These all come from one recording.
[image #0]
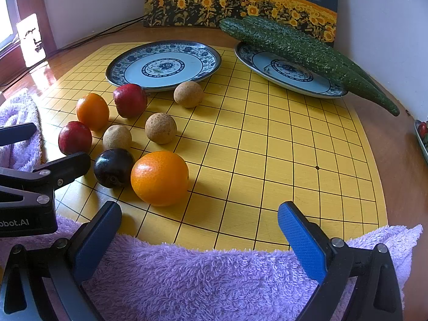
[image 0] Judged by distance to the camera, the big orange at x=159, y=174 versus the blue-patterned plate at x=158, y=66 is closer.
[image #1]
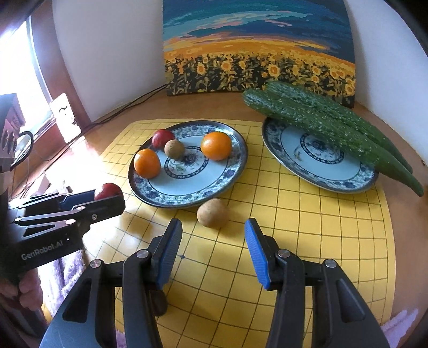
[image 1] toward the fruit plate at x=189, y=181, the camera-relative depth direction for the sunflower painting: closer
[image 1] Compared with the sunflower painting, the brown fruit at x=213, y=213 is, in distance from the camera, closer.
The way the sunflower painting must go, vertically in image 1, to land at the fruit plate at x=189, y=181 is down.
